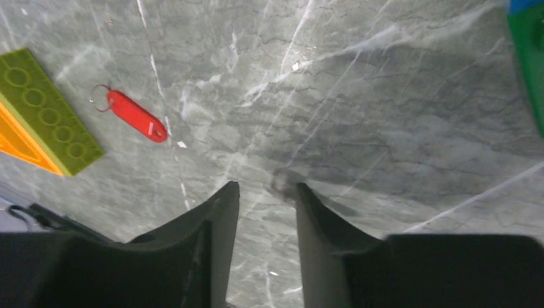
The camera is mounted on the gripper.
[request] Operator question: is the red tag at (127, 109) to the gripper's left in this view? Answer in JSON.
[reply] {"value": true}
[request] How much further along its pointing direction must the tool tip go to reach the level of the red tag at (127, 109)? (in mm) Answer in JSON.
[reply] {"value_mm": 62}
